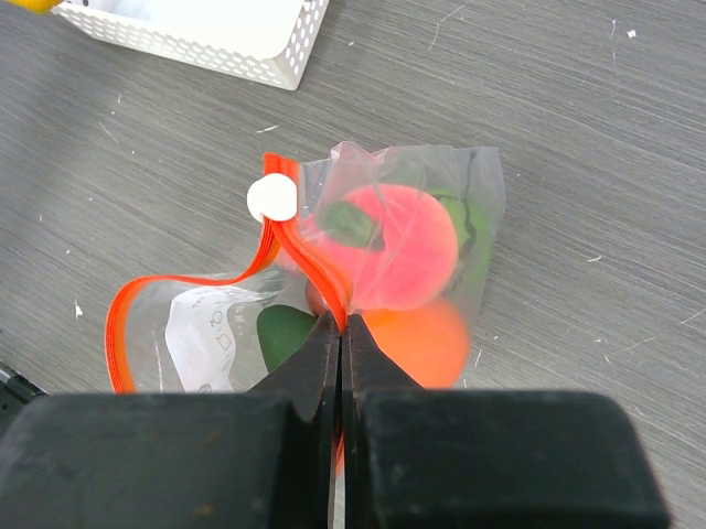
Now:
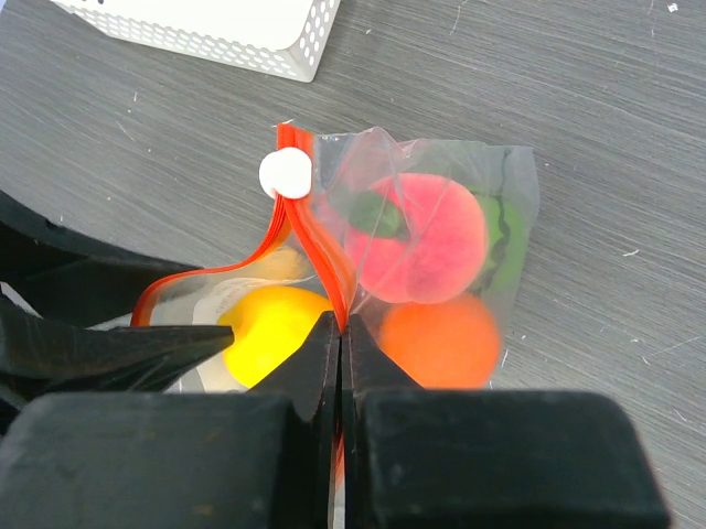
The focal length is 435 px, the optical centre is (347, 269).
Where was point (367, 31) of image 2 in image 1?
[350, 43]
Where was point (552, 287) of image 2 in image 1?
[522, 290]
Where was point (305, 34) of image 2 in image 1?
[290, 45]
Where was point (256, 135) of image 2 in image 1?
[240, 139]
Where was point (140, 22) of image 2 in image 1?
[127, 26]
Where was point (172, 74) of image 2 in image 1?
[157, 78]
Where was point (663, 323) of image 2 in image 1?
[623, 324]
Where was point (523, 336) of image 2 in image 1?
[495, 337]
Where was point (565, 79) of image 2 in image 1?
[535, 95]
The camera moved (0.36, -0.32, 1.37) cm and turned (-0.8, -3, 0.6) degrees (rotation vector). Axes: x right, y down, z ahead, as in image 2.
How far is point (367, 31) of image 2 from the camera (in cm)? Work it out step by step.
Match in image 1: (350, 43)
Lens distortion: small
Corrected for the turn = (350, 43) rotated by (0.8, 3, -0.6) degrees = (370, 35)
Shift in y = 35 - 31 = 4 px, too small to triangulate
Depth: about 42.6 cm
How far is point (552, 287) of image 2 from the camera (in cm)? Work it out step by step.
Match in image 1: (522, 290)
Lens distortion: small
Corrected for the turn = (522, 290) rotated by (0.8, 3, -0.6) degrees = (549, 282)
Shift in y = 282 - 287 = -5 px, too small to triangulate
Depth: about 37.2 cm
